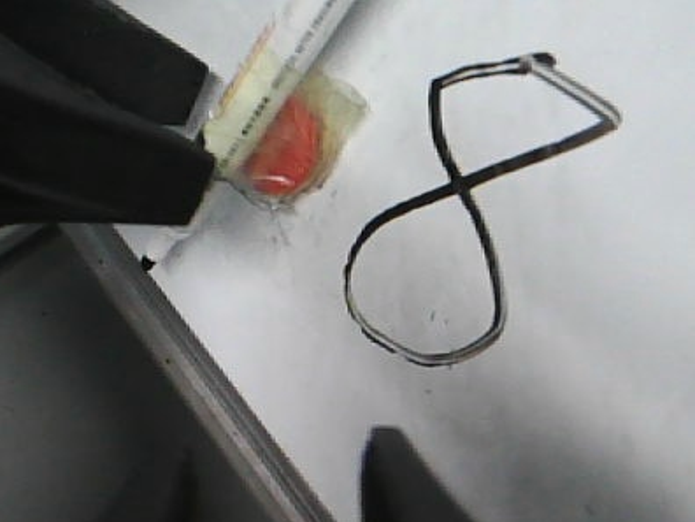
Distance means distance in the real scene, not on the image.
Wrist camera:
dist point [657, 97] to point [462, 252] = 6 centimetres
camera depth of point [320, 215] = 25 centimetres
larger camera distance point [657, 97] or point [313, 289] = point [313, 289]
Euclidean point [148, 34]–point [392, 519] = 18 centimetres
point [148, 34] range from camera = 24 centimetres
